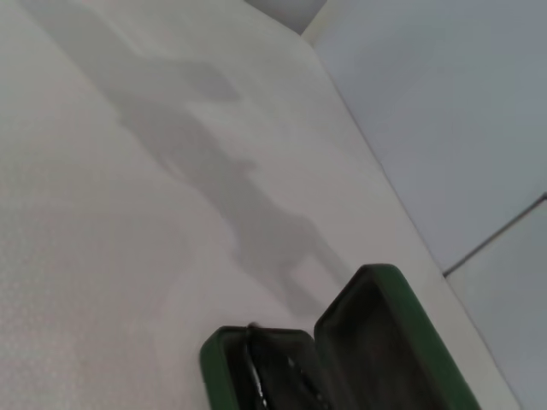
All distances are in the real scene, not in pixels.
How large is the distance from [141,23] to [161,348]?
29.4cm

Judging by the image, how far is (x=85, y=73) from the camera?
0.326 meters

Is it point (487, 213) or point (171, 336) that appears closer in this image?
point (171, 336)

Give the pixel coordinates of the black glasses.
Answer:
(259,381)

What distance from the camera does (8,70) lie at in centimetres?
28.5

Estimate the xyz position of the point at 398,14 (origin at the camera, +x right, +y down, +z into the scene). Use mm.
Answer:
(130, -210, 568)

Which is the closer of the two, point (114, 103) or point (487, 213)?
point (114, 103)

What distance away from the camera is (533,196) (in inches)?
15.95

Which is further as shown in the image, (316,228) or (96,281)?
(316,228)

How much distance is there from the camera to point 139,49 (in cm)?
39.2

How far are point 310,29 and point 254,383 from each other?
1.819 ft

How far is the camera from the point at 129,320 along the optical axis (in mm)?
223

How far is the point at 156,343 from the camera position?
225mm

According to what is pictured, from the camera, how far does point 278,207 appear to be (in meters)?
0.359

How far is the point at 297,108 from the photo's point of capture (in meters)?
0.514

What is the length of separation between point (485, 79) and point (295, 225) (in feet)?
0.779

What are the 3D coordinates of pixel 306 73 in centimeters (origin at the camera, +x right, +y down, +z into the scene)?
(3.1, -15.3, 59.7)

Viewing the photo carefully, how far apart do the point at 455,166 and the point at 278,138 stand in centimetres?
16.2
